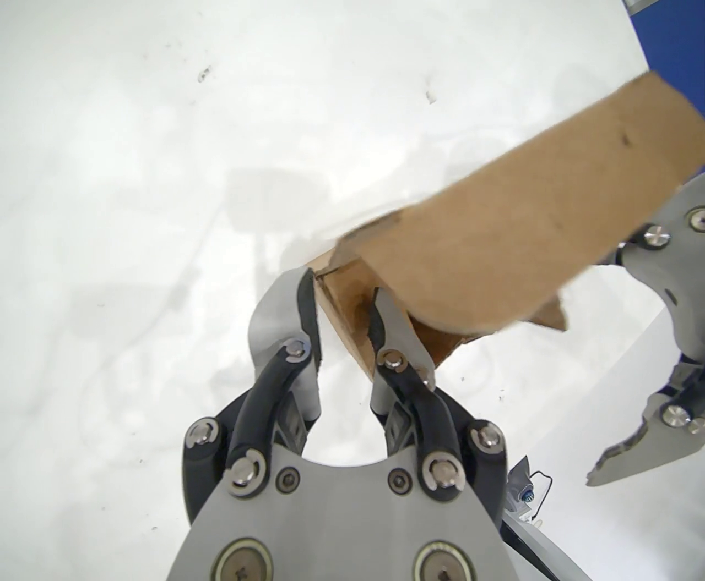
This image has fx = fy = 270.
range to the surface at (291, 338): 9.5 centimetres
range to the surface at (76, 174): 15.0 centimetres
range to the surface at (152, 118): 15.5 centimetres
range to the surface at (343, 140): 18.6 centimetres
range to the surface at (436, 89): 19.7 centimetres
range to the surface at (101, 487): 17.8 centimetres
